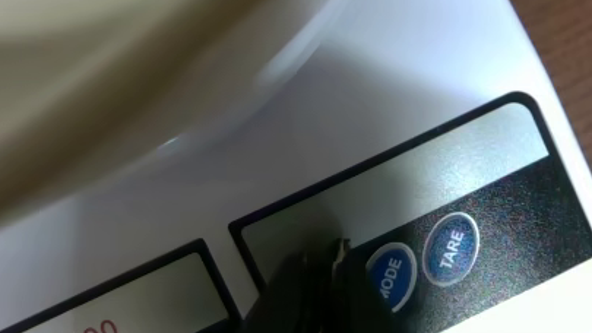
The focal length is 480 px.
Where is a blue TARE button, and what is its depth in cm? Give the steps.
Position in the image: (452, 246)
Edges: (450, 213), (450, 284)
Apparent size = 284 − 213 = 71 px
Real size ≈ 1.4 cm
Depth = focal length × real size ÷ apparent size = 480 × 1.4 ÷ 71 = 9.5 cm
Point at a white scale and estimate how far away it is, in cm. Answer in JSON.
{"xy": [426, 54], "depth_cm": 9.7}
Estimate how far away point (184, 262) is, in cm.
9.4
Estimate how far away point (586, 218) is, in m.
0.098
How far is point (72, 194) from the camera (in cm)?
9.4
